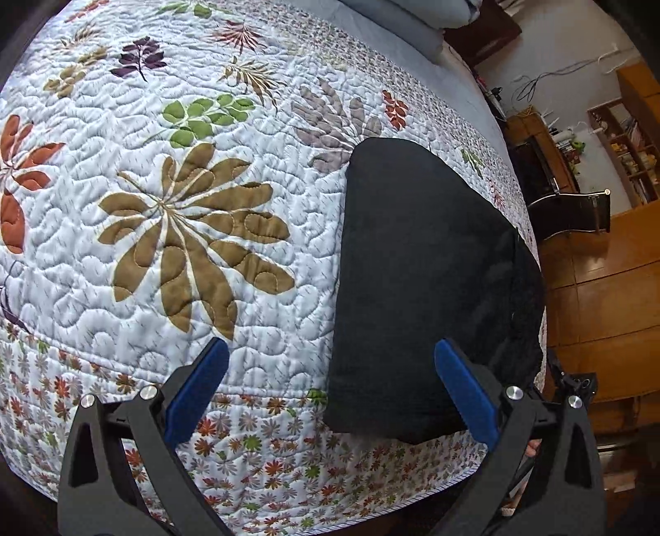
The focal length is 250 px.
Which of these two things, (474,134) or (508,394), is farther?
(474,134)

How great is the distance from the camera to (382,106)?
33.0cm

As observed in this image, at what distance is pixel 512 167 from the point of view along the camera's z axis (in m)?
0.70

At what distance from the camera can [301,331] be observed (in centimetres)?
17.5

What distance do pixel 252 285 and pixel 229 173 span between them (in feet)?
0.29

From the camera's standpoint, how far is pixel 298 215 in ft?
0.65

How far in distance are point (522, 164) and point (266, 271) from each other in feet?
5.75

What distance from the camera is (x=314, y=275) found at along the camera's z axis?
0.19 metres

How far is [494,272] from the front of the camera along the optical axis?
7.71 inches

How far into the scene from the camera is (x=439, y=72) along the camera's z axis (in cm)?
58.2

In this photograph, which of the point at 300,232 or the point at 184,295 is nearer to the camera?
the point at 184,295

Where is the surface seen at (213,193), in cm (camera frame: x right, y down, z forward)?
(-8.3, -5.5, 16.0)

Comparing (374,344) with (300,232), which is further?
(300,232)

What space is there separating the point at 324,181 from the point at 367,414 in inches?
7.76

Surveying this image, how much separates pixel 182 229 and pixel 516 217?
0.72 m

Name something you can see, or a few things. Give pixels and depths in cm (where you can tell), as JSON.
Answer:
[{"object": "dark chair", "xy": [573, 215]}, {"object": "black pants", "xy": [429, 280]}, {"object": "floral quilt", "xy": [173, 231], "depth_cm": 13.7}]

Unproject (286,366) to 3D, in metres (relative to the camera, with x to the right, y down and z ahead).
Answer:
(-0.030, 0.064, 0.160)

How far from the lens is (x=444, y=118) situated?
45.4cm
